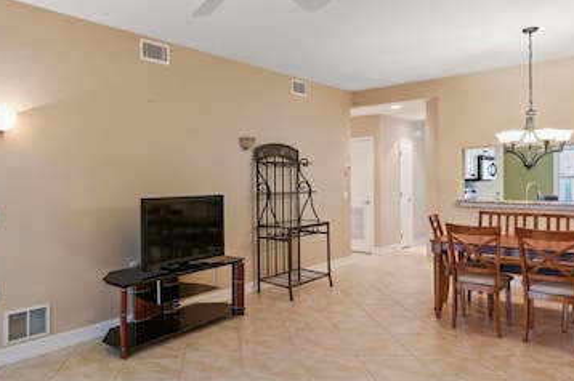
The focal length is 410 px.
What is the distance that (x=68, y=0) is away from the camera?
2906mm

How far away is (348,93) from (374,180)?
1.91 meters

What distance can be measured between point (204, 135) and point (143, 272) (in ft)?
5.68

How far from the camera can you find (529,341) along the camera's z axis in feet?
12.8

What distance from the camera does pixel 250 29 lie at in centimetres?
385

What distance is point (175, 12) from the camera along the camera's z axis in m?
3.30

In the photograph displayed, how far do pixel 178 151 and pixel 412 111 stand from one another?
5069mm

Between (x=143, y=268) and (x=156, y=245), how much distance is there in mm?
222

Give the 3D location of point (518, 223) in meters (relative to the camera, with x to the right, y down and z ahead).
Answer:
(2.80, 0.41, 5.76)

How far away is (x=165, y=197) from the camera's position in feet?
12.2

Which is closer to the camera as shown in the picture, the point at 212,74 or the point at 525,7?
the point at 525,7

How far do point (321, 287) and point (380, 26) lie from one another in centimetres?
317

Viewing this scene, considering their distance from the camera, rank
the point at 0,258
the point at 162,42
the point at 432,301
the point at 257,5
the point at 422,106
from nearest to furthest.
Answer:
the point at 0,258 → the point at 257,5 → the point at 162,42 → the point at 432,301 → the point at 422,106

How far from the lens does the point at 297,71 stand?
5.48 m

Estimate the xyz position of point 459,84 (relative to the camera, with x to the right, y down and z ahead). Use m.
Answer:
(2.29, -1.49, 6.20)

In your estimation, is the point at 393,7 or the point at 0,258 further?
the point at 393,7

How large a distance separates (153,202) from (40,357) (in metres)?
1.53

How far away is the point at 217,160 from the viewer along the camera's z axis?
4590 millimetres

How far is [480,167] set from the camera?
6229 millimetres

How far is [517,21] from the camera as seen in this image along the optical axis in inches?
164

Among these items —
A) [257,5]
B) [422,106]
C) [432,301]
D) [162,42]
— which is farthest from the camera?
[422,106]

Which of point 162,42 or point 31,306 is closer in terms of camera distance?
point 31,306

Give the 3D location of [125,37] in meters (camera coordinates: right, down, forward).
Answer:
(-1.54, -1.45, 3.61)
